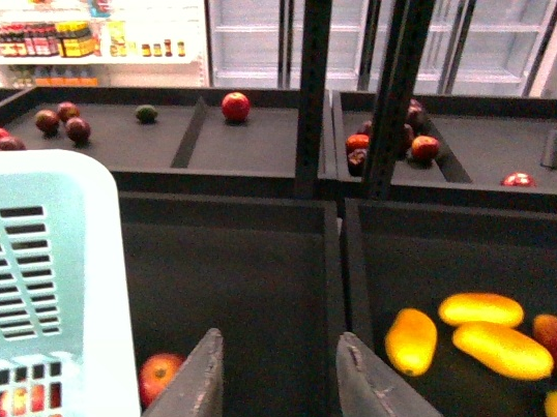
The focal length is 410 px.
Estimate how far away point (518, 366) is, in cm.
55.1
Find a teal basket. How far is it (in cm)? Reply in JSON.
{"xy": [23, 316], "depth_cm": 32.6}
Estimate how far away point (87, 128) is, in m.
1.276
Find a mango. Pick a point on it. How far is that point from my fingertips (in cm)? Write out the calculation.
Where the fingertips would meet: at (278, 345), depth ~ 10.0 cm
Mango: at (504, 349), depth ~ 56.4 cm
Ahead = object depth - fingertip depth = 56.4 - 10.0 = 46.4 cm
Right of the fingertips ~ 35.0 cm
Down from the fingertips ~ 11.0 cm
Total distance = sqrt(ahead**2 + right**2 + down**2) = sqrt(46.4**2 + 35.0**2 + 11.0**2) = 59.2 cm
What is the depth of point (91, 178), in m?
0.247
